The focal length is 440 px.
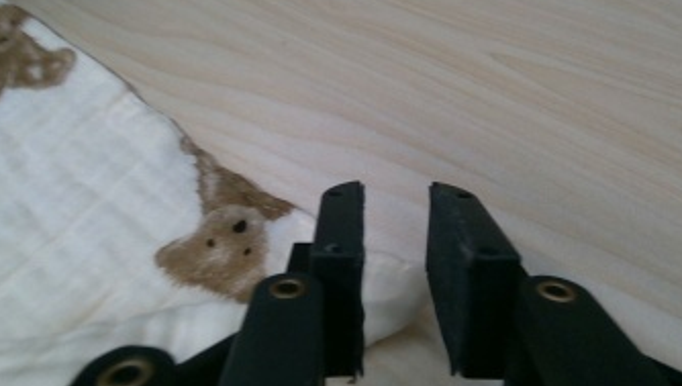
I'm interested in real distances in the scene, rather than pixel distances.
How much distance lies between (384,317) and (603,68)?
0.12 meters

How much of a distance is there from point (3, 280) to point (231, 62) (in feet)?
0.37

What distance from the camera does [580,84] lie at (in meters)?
0.16

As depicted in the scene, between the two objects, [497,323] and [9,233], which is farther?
[9,233]

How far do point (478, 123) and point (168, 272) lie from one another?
115 millimetres

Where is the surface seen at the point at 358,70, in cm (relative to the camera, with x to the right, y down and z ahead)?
(0.7, -4.8, 17.4)

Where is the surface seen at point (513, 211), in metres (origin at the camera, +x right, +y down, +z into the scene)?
(0.054, 0.006, 0.137)

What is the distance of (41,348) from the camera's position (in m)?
0.11

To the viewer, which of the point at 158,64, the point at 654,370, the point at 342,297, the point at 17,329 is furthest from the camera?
the point at 158,64

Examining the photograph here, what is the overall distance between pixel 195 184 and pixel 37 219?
57mm

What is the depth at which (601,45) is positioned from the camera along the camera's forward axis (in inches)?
6.55

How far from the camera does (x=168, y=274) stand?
140 millimetres

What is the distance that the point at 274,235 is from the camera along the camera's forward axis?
0.466 ft

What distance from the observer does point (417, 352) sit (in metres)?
0.12

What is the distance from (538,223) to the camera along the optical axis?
13.4cm

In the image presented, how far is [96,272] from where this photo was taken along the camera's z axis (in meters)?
0.14

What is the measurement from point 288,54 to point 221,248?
0.09 metres

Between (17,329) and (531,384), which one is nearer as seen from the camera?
(531,384)

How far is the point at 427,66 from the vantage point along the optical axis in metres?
0.17

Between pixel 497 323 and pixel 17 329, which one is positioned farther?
pixel 17 329

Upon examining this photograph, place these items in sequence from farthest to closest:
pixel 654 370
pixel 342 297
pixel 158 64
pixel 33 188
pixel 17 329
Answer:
pixel 158 64, pixel 33 188, pixel 17 329, pixel 342 297, pixel 654 370

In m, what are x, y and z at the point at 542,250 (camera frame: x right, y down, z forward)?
(0.059, 0.017, 0.130)

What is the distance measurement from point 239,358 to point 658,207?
0.13 metres
